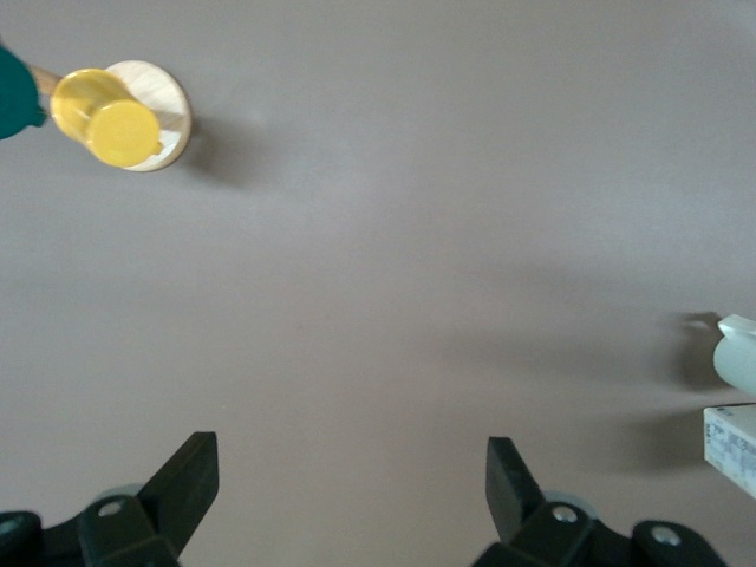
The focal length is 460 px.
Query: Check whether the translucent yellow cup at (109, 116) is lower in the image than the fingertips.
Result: No.
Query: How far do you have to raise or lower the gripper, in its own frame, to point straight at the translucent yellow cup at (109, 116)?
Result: 195 mm up.
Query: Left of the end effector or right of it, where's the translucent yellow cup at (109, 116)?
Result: Left.
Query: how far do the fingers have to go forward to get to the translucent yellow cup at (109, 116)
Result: 263 mm.
